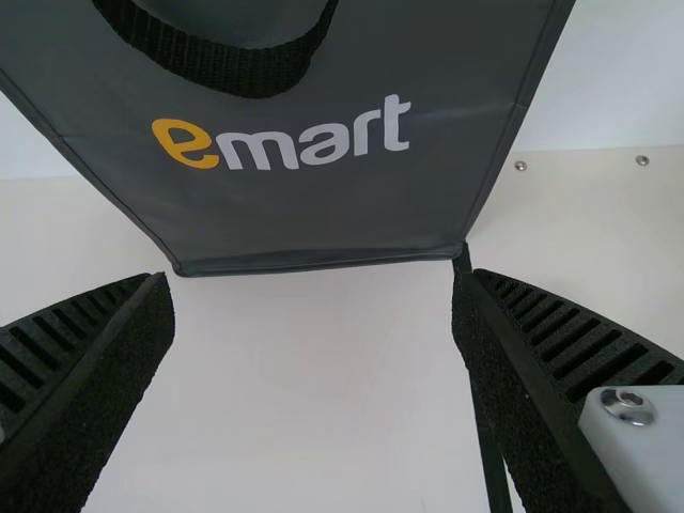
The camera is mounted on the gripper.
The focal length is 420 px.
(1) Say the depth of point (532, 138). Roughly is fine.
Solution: About 47 centimeters.
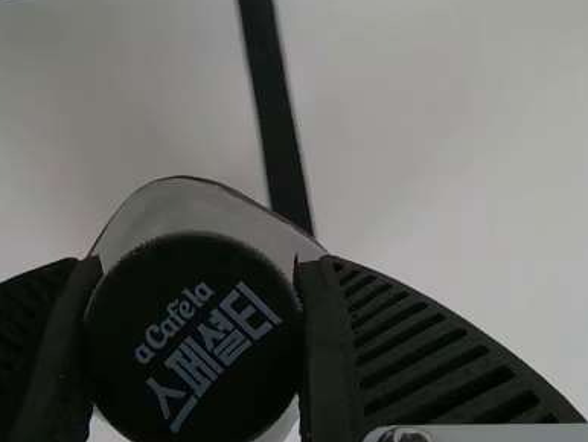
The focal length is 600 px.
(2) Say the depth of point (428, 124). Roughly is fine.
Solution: About 31 centimeters.
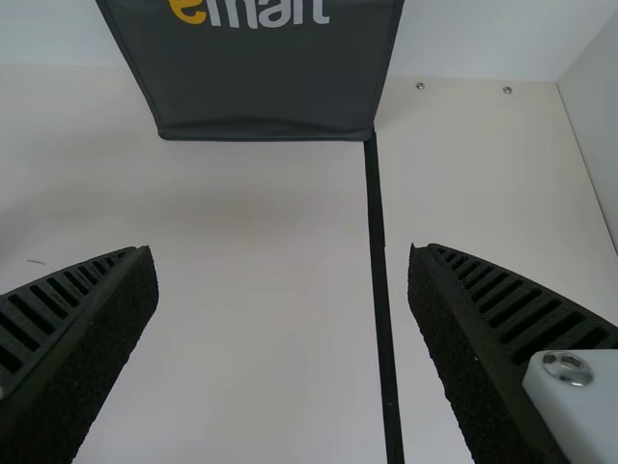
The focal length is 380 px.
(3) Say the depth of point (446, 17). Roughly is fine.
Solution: About 51 centimeters.
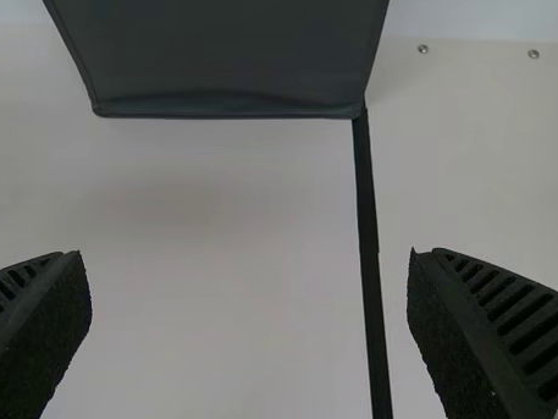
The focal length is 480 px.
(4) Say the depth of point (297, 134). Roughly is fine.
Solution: About 53 centimeters.
